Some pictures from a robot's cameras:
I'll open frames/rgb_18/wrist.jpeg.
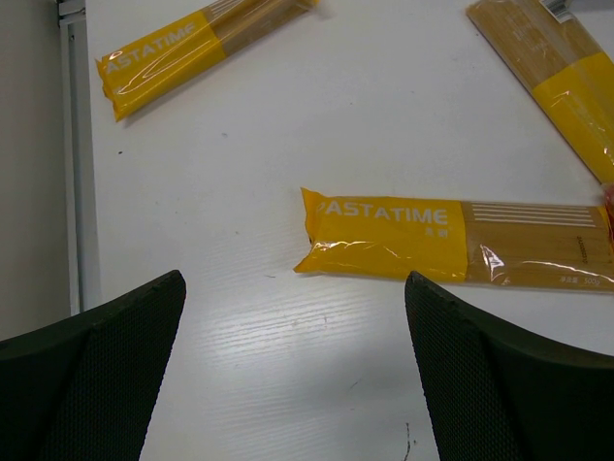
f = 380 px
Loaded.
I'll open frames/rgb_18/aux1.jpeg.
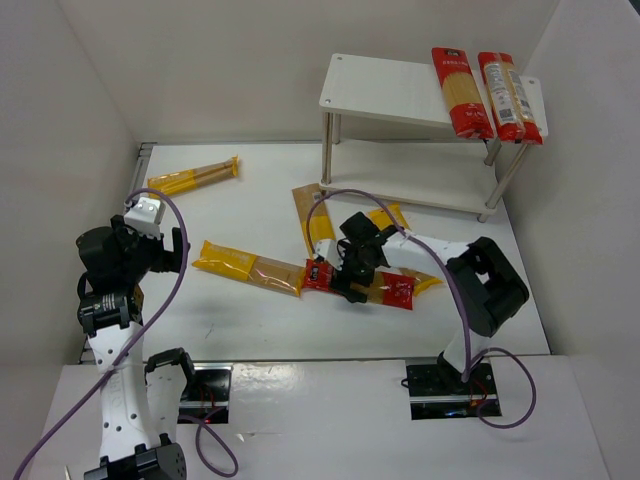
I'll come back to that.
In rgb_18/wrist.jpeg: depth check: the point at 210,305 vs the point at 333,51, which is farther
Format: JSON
{"value": "point at 333,51"}
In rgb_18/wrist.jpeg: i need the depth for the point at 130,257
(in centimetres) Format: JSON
{"value_cm": 39.3}
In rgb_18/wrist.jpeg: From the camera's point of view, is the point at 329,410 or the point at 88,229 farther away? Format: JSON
{"value": "point at 88,229"}
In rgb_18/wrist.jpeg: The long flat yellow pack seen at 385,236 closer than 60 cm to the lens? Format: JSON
{"value": true}
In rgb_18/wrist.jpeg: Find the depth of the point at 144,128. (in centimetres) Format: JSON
{"value_cm": 43.7}
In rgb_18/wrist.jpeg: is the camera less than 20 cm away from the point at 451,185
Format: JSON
{"value": false}
